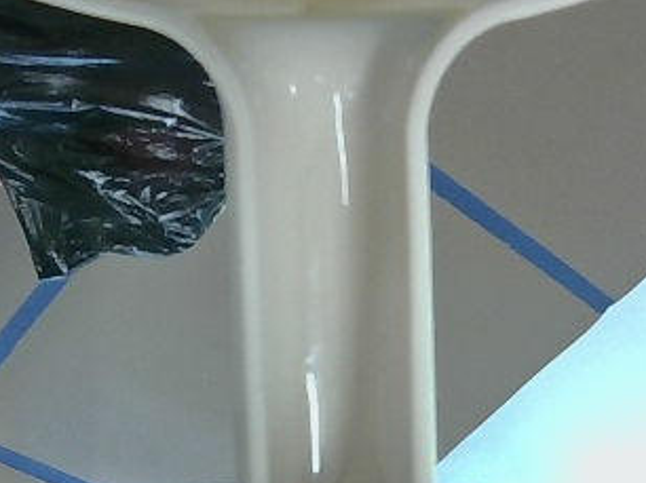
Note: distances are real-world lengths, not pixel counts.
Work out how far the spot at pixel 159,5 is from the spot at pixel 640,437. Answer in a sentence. The direct distance between the spot at pixel 159,5 and the spot at pixel 640,437 works out to 65.7 inches.
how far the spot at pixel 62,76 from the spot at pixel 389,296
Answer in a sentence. The spot at pixel 62,76 and the spot at pixel 389,296 sit about 6.3 inches from each other.
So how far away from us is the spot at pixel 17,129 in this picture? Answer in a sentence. Relative to the camera, the spot at pixel 17,129 sits at a depth of 11.2 inches.
